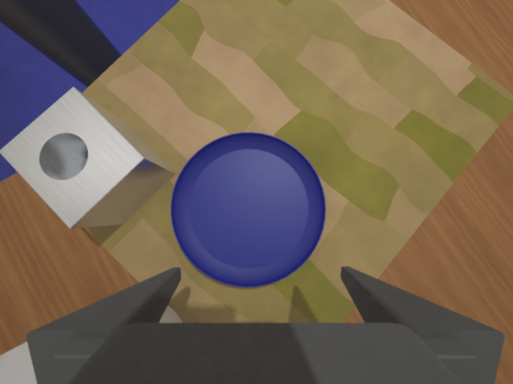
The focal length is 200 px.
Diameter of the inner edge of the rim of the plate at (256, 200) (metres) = 0.145
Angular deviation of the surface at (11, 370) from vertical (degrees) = 2
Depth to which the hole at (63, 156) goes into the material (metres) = 0.036
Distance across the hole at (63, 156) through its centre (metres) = 0.037
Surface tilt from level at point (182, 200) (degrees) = 37
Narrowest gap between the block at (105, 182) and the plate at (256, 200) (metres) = 0.011
